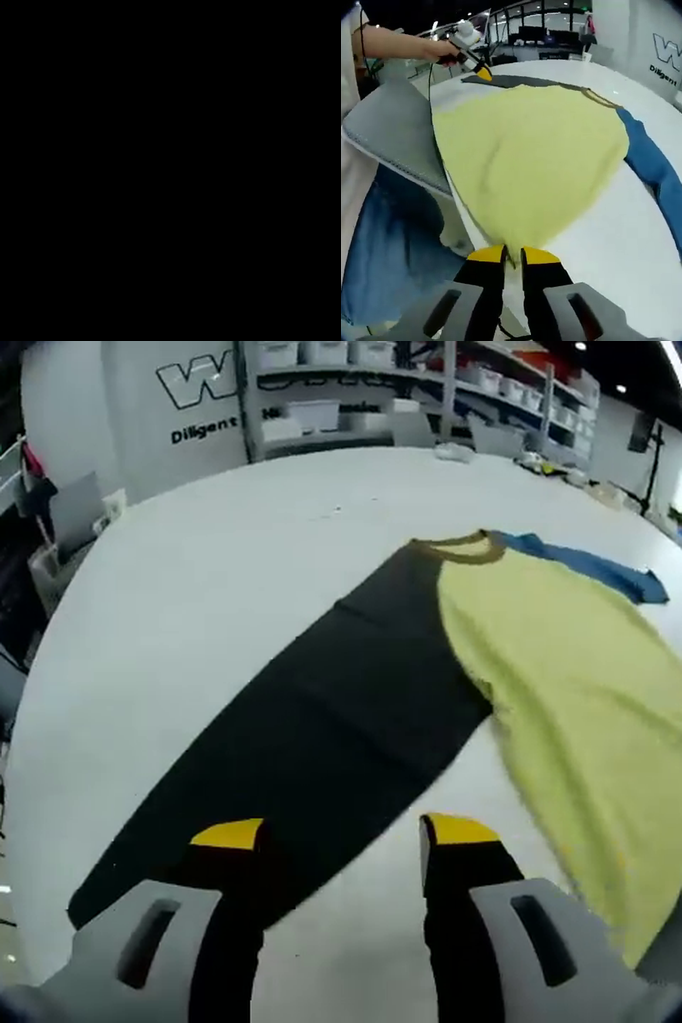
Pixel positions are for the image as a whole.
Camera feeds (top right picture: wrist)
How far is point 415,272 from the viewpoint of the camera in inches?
6.47

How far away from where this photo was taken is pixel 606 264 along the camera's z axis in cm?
11.1

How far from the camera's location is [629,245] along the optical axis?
117 mm

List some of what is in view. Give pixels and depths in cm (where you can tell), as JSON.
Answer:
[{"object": "garment", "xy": [530, 160], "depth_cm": 20.8}, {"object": "blue sleeve", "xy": [665, 184]}]

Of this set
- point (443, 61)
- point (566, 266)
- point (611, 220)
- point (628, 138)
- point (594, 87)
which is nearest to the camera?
point (566, 266)

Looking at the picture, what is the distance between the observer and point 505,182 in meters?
0.186

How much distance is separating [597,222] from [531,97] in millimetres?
310

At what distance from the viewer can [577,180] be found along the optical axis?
180mm

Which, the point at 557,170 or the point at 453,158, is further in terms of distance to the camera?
the point at 453,158

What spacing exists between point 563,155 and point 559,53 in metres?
2.548

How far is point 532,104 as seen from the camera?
0.314 m

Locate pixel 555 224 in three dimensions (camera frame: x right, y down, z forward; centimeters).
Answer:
(4.7, 5.6, 14.7)

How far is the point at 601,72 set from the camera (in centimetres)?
60.1

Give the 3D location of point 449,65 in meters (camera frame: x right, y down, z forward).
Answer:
(-0.185, -0.323, 0.349)

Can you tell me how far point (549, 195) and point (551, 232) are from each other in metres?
0.045

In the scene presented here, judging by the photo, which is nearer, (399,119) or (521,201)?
(521,201)

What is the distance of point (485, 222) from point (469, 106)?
29.2cm

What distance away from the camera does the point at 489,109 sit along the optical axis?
314mm
